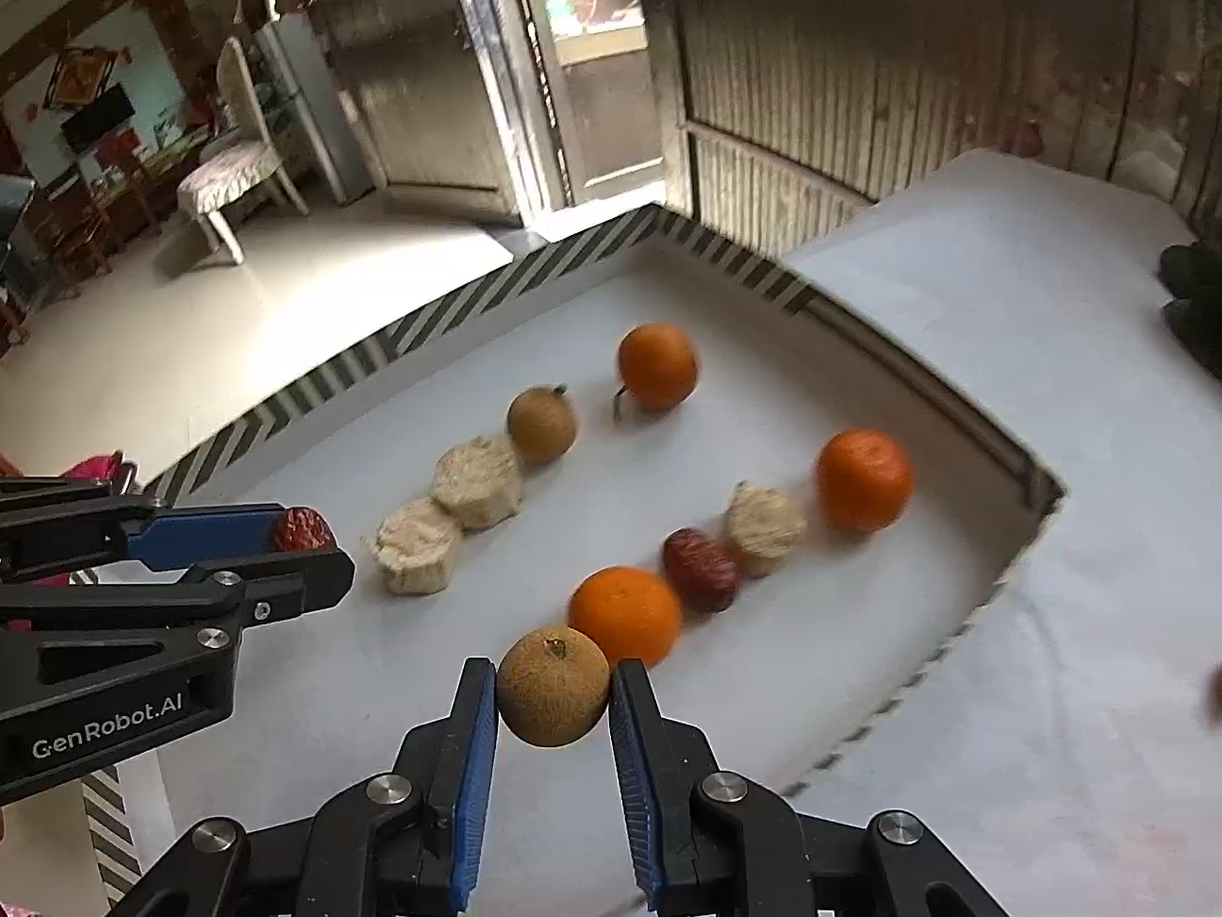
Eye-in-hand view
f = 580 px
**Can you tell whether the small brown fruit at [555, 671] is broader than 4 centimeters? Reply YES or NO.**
NO

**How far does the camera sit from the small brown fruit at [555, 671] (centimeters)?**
around 11.1 centimeters

